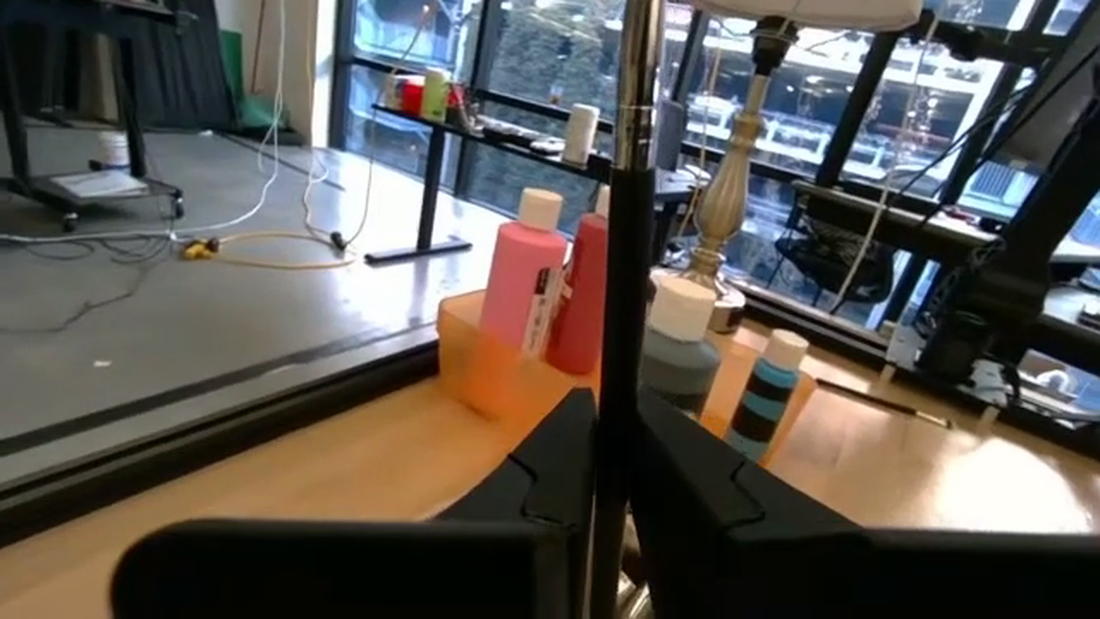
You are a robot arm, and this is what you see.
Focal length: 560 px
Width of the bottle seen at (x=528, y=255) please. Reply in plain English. roughly 1.8 inches
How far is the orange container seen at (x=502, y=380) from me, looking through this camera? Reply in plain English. Around 15.5 inches.
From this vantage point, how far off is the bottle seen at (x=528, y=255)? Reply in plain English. 14.5 inches.
